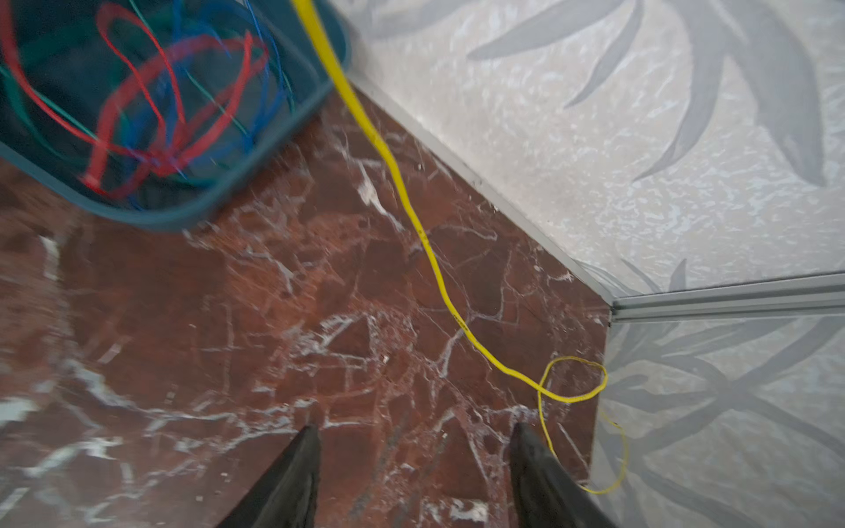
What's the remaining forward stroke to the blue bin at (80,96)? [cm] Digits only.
19.0
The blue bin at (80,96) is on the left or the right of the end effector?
left
